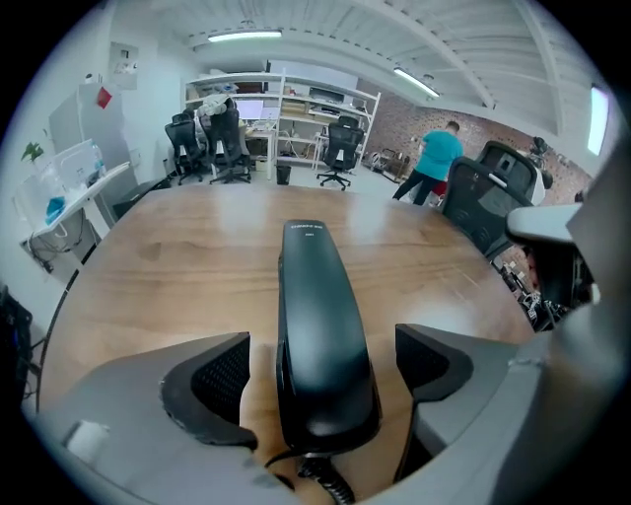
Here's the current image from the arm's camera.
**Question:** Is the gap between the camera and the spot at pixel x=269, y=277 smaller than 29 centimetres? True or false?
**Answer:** True

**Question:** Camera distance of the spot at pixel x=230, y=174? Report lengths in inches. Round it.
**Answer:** Approximately 68 inches

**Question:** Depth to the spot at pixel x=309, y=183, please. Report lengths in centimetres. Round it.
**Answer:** Approximately 220 centimetres

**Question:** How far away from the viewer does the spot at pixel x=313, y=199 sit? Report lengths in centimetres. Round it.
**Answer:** Approximately 29 centimetres

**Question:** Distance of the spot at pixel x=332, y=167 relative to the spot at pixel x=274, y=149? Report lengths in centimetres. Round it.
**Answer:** Approximately 127 centimetres

